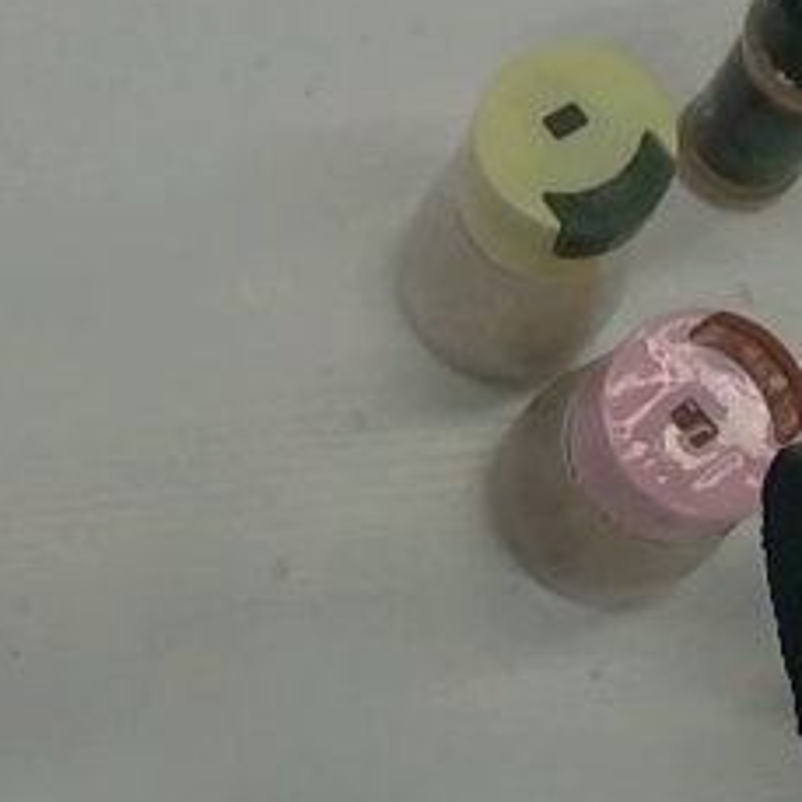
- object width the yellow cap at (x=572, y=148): 4.6 cm
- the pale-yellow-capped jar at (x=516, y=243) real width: 4.7 cm
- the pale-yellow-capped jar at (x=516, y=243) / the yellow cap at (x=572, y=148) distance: 2.5 cm
